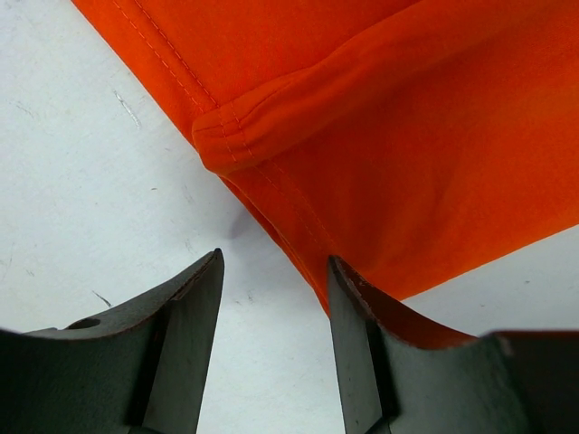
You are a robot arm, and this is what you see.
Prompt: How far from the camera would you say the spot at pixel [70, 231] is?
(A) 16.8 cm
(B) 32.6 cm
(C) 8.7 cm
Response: A

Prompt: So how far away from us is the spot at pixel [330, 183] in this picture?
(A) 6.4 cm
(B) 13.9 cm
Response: B

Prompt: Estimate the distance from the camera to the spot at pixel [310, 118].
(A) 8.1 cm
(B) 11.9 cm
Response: B

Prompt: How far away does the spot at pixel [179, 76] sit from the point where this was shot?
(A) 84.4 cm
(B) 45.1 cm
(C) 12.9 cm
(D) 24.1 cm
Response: C

